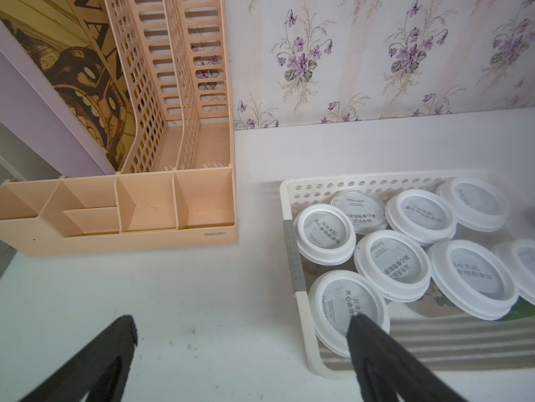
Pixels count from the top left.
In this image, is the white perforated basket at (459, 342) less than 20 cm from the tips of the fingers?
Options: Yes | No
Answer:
No
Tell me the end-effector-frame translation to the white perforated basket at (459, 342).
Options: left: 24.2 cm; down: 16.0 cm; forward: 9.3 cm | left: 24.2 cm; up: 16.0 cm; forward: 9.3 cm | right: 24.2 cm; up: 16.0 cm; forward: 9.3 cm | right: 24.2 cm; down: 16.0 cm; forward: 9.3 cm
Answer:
right: 24.2 cm; down: 16.0 cm; forward: 9.3 cm
